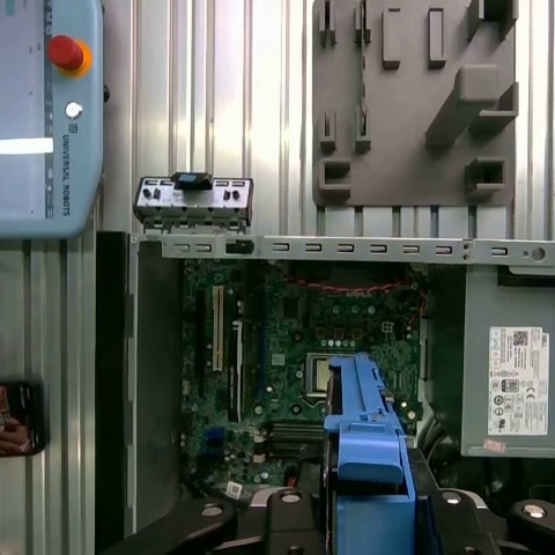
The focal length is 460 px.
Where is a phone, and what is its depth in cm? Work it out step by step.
Pixel: (4, 411)
Opposite edges: (1, 383), (5, 456)
Size in pixels = sqrt((5 - 1)^2 + (456 - 383)^2) = 73 px
Real size ≈ 7.8 cm
Distance = focal length * real size / size in pixels = 460 * 7.8 / 73 = 49.2 cm
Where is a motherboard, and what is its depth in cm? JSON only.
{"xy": [266, 324], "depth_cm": 46.9}
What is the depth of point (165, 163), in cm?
48.4
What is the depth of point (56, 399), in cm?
49.2
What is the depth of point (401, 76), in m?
0.470
